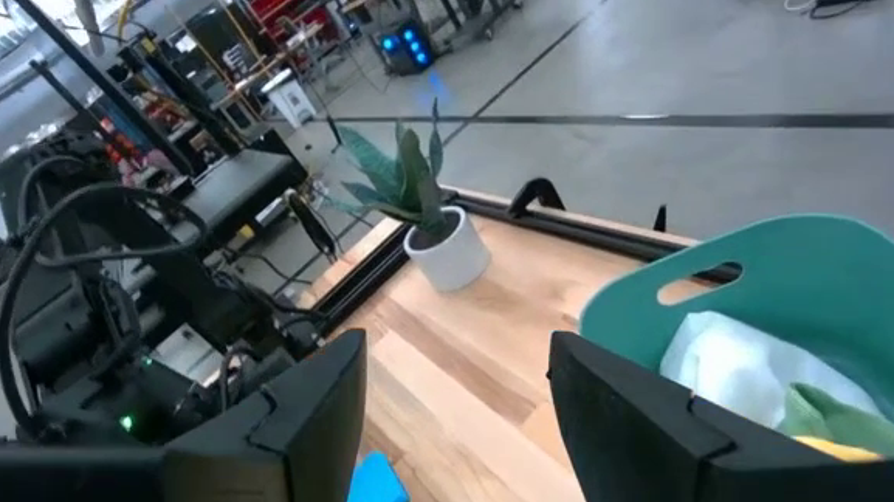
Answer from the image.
Check whether the green cloth at (820, 417) sits less than 400 mm away from the jaw tips.
Yes
Alignment to the white cloth at (727, 360), two components please: lateral and vertical. Measure in millimeters.
right by 198, then down by 120
What's the approach distance from the fingertips to the white cloth at (727, 360) in millimeters?
194
